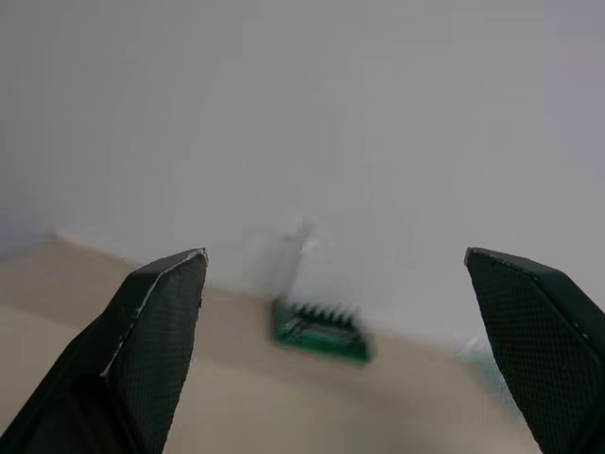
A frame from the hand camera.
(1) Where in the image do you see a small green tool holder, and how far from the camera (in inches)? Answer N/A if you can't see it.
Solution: (321, 331), 20.9 inches
